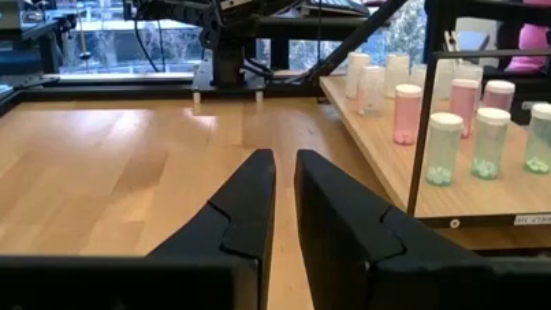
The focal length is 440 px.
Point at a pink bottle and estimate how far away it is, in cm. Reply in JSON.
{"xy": [408, 104], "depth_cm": 46.7}
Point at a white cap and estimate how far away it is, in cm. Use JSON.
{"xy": [492, 116], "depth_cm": 39.5}
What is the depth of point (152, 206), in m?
0.456
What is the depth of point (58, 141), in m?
0.617
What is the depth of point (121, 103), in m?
0.766
